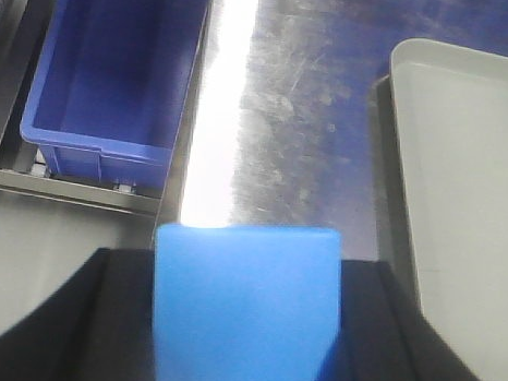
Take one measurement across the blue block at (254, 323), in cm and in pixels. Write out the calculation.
True size: about 3.3 cm
Edge pixels: (153, 322), (338, 325)
Size in pixels = sqrt((338 - 153)^2 + (325 - 322)^2) = 185 px
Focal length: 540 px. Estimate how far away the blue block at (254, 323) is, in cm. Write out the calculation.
Distance from the camera = focal length * true size / size in pixels = 540 * 3.3 / 185 = 9.6 cm
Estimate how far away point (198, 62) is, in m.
0.375
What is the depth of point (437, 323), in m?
0.293
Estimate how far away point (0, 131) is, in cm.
92.9
